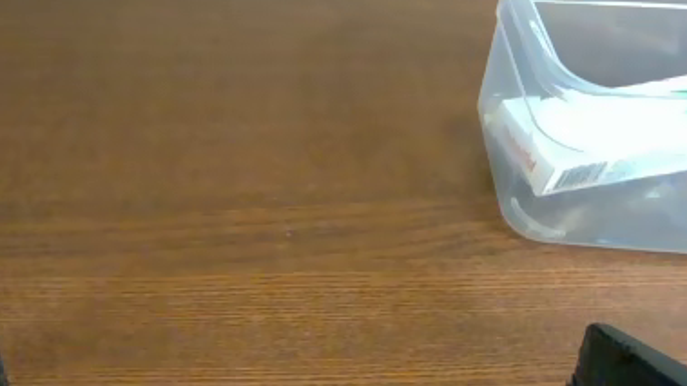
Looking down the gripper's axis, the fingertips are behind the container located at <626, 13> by 25.8 centimeters.
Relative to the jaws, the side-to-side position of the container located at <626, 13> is 18.5 centimeters to the right.
